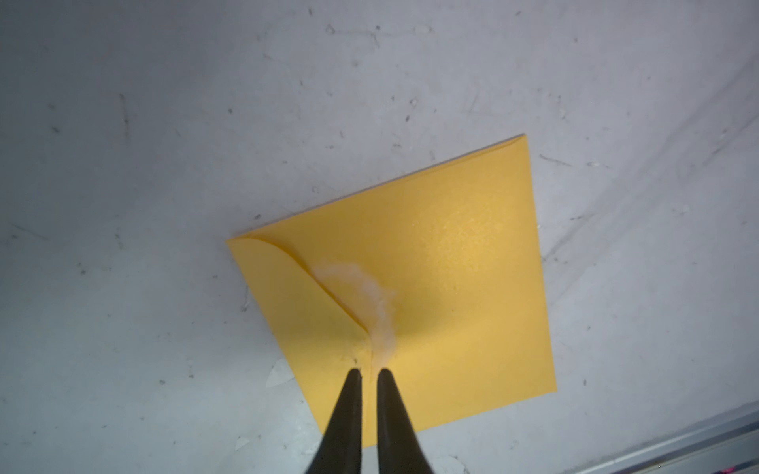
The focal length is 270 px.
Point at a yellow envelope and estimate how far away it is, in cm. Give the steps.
Pixel: (451, 266)
Endpoints: (283, 353), (540, 263)
Apparent size = √((540 − 283)² + (353 − 263)²) = 272 px
True size ≈ 11.0 cm
Depth = focal length × true size / apparent size = 270 × 11.0 / 272 = 10.9 cm
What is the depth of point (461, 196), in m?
0.095
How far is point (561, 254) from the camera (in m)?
0.104
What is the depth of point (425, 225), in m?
0.098
